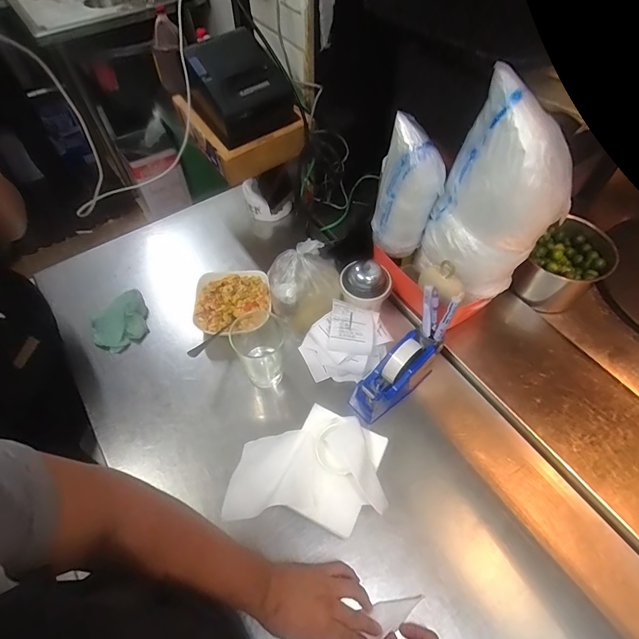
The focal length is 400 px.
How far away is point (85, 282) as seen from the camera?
0.88 meters

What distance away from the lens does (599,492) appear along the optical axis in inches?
24.28

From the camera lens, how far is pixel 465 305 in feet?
2.33

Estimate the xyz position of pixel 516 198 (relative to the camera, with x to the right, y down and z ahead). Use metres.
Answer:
(0.259, -0.159, 0.525)

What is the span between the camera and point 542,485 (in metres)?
0.63

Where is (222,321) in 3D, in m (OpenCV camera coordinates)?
(-0.189, 0.005, 0.776)

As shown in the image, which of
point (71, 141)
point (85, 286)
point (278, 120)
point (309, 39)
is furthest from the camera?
point (71, 141)

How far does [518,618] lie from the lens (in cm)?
54.9

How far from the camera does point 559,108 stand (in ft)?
1.82

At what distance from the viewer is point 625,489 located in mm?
617

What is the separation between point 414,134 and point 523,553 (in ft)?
2.10

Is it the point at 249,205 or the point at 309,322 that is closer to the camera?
the point at 309,322

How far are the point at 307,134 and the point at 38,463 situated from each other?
0.70m

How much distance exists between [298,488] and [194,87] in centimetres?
75.4

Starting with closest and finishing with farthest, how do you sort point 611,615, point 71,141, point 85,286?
point 611,615 < point 85,286 < point 71,141

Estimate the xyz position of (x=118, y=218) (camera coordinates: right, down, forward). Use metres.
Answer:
(-1.068, -0.538, 2.126)

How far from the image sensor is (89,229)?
82.58 inches

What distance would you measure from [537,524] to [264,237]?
803mm

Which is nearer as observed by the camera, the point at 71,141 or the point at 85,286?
the point at 85,286

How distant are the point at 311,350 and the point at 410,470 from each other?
0.26m

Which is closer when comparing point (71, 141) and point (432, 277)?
point (432, 277)

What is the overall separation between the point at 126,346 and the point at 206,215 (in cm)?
36.6

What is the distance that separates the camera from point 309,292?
2.442ft
